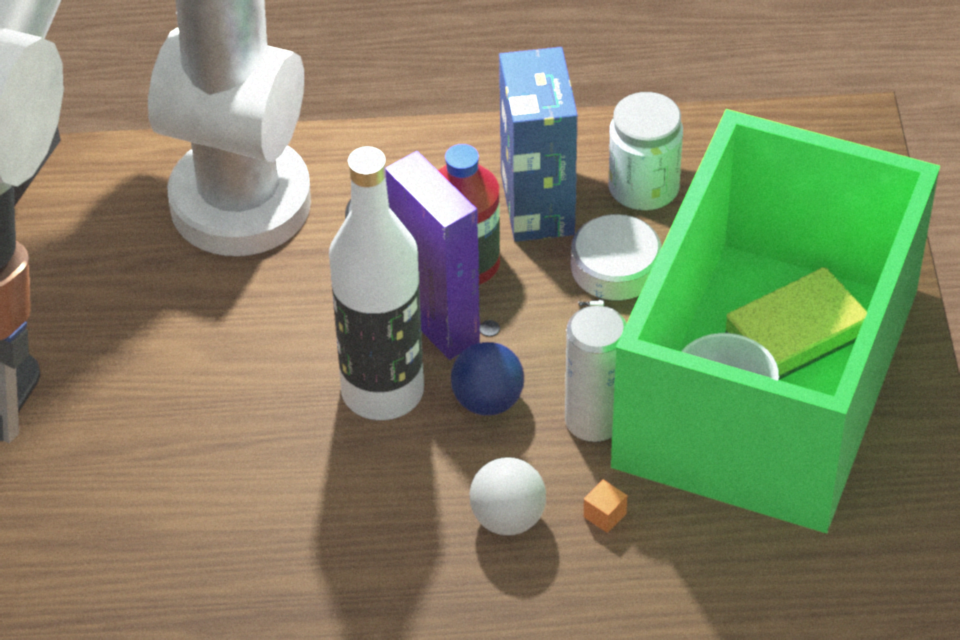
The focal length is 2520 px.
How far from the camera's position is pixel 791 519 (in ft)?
7.229

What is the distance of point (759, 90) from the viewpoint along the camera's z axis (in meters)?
3.495

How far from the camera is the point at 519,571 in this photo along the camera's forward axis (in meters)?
2.178

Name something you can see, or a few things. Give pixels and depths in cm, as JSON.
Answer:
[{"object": "coin", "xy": [489, 328], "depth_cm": 235.2}, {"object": "ball", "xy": [507, 496], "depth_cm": 215.5}]

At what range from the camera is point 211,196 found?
2.400 metres

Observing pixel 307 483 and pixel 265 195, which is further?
pixel 265 195

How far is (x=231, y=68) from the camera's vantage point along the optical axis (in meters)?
2.270

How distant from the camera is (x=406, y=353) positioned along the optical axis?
2.229m

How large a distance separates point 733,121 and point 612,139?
15.4 centimetres

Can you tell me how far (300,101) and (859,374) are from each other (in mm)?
613

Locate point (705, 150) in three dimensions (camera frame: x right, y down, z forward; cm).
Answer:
(22.4, -16.8, 249.9)

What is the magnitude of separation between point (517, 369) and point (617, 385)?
13.0cm

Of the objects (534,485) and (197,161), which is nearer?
(534,485)

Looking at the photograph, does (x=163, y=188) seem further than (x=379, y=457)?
Yes

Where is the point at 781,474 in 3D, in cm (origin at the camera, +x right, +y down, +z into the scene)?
(25.9, 13.3, 216.2)

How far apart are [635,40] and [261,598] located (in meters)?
1.590

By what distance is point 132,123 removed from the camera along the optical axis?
3470 mm

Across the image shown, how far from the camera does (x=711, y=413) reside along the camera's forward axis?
2.136m
